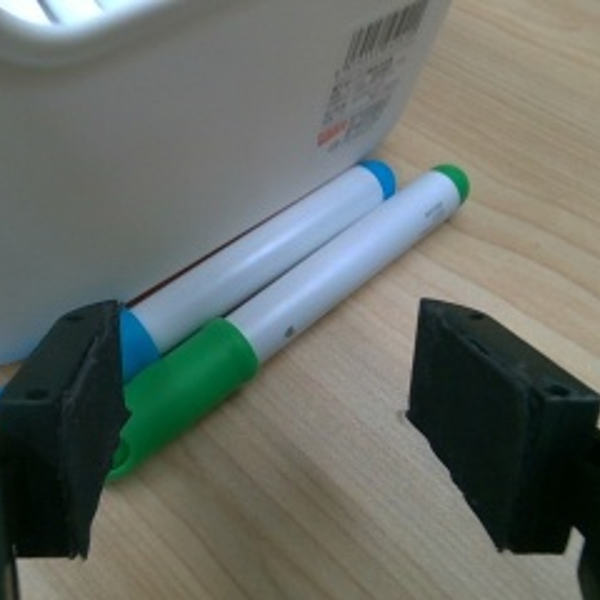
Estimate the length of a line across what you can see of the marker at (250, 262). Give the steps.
Physical span ≈ 1.3 cm
Endpoints: (236, 241), (264, 283)
Span in the image = √((264 − 236)² + (283 − 241)²) = 50 px
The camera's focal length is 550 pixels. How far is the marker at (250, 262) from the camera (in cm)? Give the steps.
Depth = focal length × physical span ÷ span in the image = 550 × 1.3 ÷ 50 = 14.3 cm
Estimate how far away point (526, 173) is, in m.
0.179
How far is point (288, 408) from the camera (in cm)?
13.6
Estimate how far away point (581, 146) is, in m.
0.186
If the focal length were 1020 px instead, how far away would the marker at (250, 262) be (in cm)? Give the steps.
Depth = focal length × physical span ÷ span in the image = 1020 × 1.3 ÷ 50 = 26.5 cm
